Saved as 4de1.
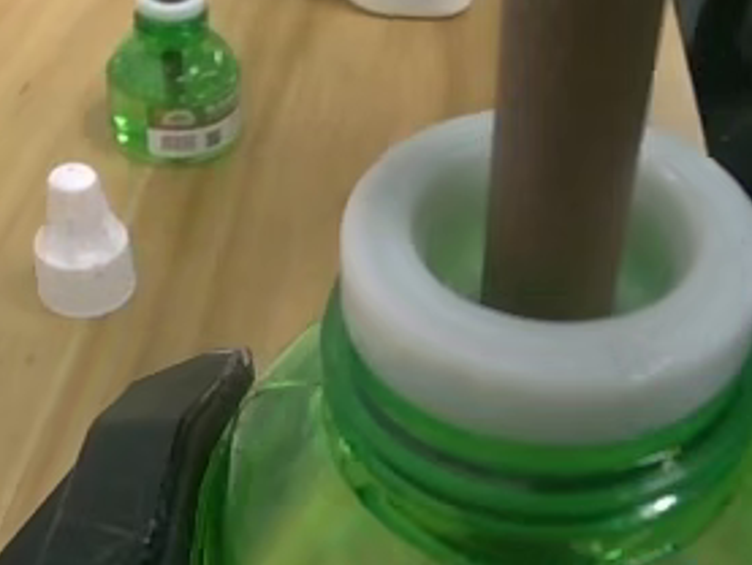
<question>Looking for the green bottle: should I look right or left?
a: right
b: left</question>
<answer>b</answer>
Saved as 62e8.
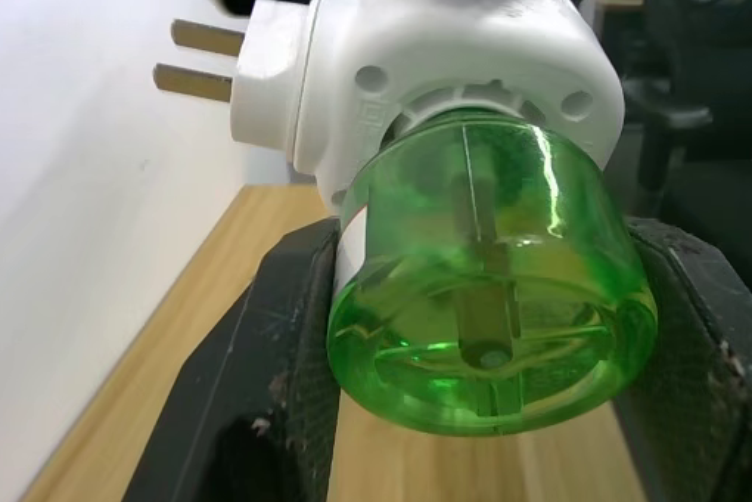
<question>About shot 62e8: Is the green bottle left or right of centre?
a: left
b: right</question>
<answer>b</answer>
